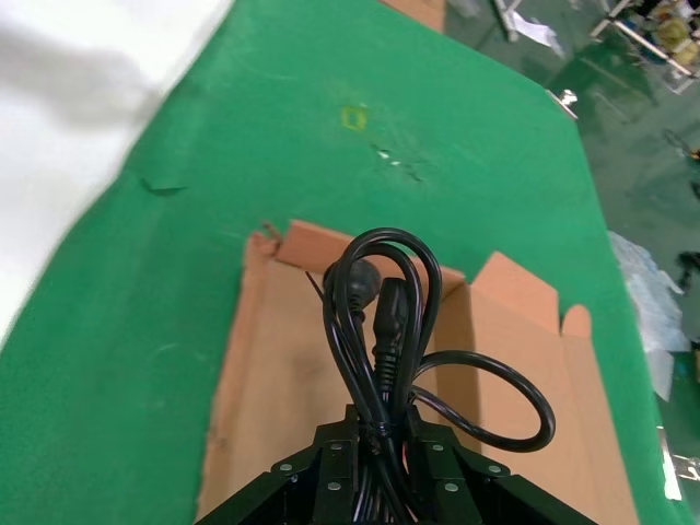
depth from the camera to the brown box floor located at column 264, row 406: 32.8 cm.
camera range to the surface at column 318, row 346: 37.2 cm.
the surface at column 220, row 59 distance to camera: 45.6 cm.
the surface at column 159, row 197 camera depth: 36.3 cm.
